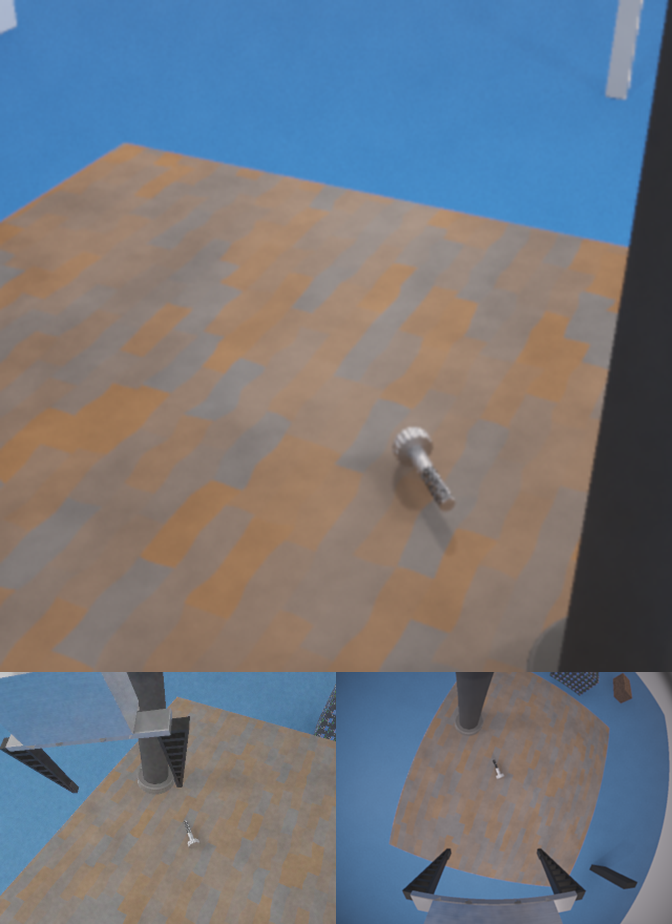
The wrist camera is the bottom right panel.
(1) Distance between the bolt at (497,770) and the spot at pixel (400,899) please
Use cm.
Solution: Close to 163.8 centimetres.
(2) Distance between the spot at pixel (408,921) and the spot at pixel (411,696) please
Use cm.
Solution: Close to 233.2 centimetres.
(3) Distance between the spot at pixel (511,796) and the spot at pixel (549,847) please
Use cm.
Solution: Close to 24.5 centimetres.
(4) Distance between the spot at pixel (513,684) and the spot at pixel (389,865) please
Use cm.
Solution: Close to 163.6 centimetres.
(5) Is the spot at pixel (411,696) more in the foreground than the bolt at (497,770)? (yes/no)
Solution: No.
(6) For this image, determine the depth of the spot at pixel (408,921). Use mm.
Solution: Approximately 1109 millimetres.
